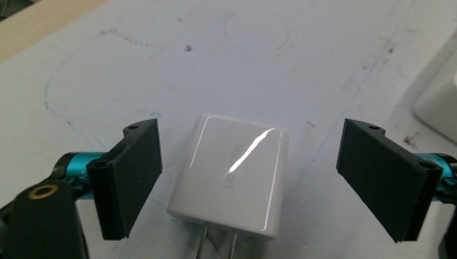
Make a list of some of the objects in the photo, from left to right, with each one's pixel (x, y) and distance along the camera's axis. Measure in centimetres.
white power adapter: [231, 176], 10.4 cm
white plastic object: [437, 107], 13.3 cm

